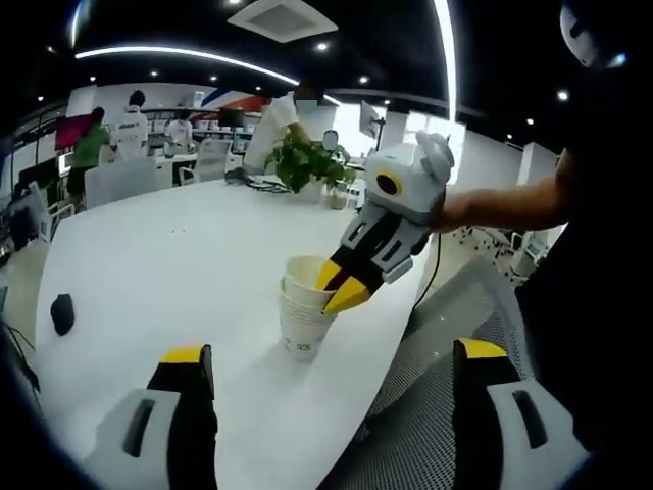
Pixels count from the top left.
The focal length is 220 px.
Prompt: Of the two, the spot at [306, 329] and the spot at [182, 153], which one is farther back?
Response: the spot at [182, 153]

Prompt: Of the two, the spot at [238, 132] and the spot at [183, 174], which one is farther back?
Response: the spot at [238, 132]

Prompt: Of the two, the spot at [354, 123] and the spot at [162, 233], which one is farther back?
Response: the spot at [354, 123]

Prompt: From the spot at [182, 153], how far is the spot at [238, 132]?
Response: 6.5 feet

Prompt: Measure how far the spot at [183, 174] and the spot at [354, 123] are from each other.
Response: 16.0 feet

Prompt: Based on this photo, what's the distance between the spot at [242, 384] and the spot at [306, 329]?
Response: 0.4 feet

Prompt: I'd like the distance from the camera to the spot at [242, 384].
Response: 0.7 feet

